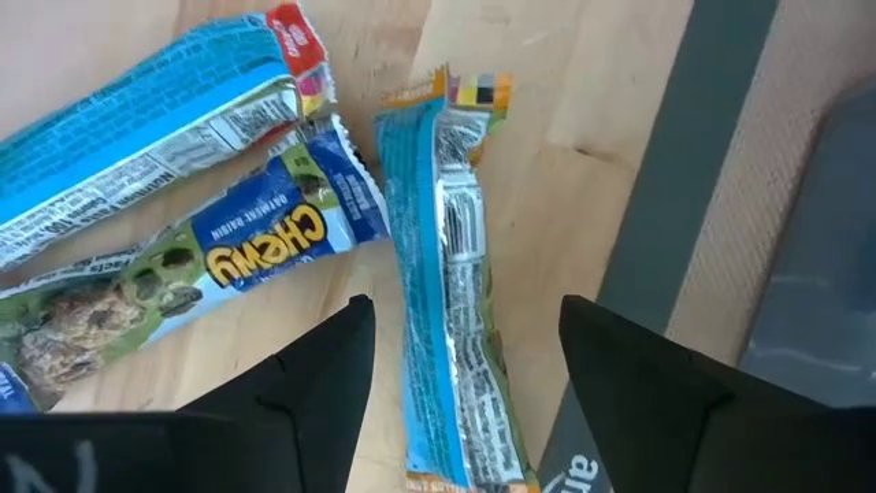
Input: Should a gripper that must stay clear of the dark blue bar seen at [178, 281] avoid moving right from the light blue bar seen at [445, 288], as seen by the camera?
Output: No
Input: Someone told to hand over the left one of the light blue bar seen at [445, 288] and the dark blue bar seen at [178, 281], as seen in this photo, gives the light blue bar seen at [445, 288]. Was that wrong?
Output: Yes
